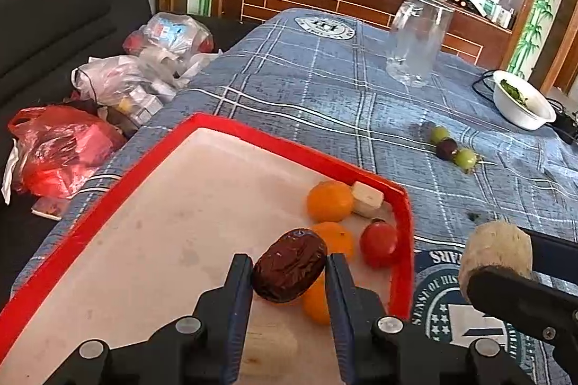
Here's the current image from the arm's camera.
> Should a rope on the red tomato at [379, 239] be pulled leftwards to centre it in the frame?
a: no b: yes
b
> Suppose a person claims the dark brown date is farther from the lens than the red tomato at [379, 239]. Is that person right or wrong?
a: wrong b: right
a
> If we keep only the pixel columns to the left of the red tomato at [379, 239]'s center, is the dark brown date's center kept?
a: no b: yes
b
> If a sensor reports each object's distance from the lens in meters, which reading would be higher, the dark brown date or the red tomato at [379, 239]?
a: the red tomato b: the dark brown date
a
